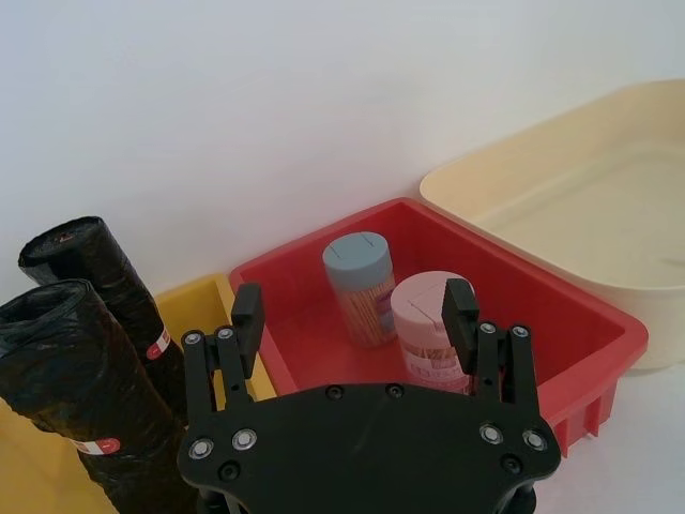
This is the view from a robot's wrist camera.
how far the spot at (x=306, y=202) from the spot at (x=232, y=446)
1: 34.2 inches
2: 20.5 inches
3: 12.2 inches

3

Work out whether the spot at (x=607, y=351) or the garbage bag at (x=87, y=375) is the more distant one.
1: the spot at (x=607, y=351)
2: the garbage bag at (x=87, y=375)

1

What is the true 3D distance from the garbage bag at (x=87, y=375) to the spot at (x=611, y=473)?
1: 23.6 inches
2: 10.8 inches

2

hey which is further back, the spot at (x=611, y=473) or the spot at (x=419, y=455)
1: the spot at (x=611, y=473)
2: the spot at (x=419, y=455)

1

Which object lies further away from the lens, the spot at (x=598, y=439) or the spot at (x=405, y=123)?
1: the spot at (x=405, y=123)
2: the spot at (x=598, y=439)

1

